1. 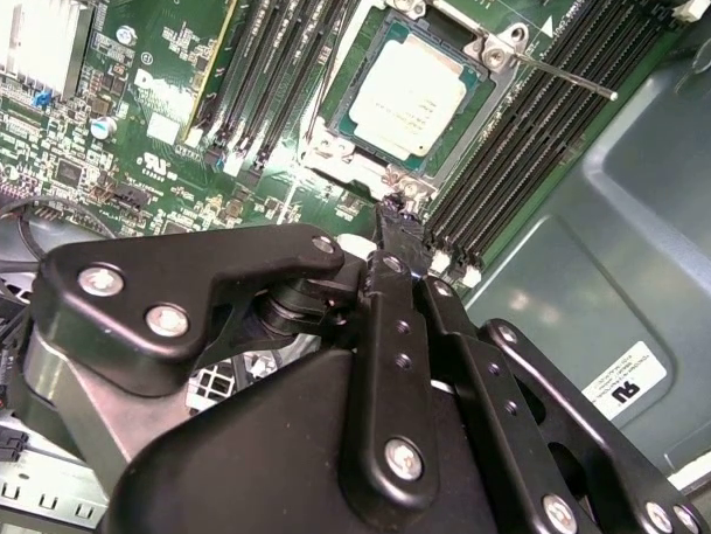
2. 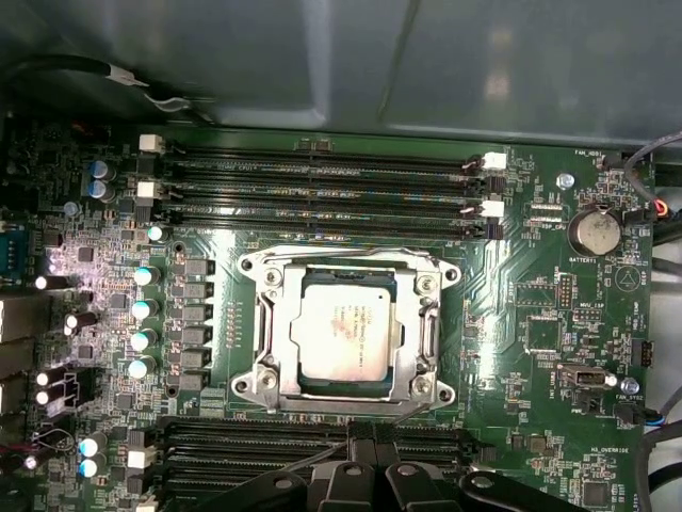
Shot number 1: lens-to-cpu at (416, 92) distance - 8.0 in
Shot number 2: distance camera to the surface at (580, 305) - 7.8 in
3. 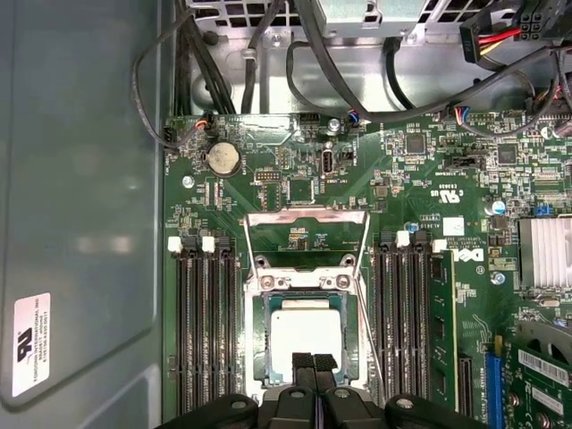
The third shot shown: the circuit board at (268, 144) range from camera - 9.0 in
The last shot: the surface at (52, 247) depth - 5.0 in
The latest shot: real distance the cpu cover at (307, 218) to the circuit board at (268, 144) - 2.1 in
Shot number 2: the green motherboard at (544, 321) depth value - 7.7 in
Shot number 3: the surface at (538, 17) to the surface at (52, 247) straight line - 8.3 in
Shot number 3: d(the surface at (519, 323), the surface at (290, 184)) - 6.1 in
